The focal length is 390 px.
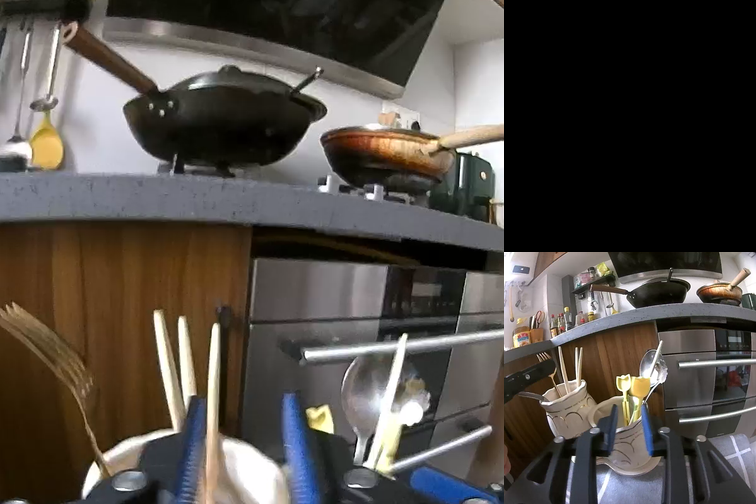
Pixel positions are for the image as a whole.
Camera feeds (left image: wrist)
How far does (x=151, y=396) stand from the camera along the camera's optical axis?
41.0cm

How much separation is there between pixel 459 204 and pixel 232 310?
3.173ft

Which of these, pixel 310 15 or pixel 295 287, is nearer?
pixel 295 287

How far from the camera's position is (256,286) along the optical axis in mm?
445

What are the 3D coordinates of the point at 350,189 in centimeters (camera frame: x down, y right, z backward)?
(-15.2, 23.1, -89.0)

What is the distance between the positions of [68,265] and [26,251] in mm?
47

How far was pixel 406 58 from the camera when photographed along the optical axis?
1.031m

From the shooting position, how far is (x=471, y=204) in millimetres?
1083

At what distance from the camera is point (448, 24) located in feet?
3.609

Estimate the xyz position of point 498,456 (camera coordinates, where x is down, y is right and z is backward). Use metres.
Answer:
(0.515, 0.665, -0.774)

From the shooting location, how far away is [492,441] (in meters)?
0.739

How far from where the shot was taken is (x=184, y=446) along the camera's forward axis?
0.092 metres

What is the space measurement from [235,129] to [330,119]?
1.940ft

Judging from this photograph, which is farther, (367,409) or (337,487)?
(367,409)

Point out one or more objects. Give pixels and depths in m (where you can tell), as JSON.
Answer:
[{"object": "frying pan", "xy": [393, 150], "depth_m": 0.734}, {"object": "black wok", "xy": [222, 115], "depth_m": 0.585}, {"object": "gold fork", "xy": [58, 367]}, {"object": "grey countertop", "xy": [122, 197], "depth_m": 0.350}]

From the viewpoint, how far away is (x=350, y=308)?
501mm

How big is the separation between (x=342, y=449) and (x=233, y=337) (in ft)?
1.165

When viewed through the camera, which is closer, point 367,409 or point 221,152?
point 367,409
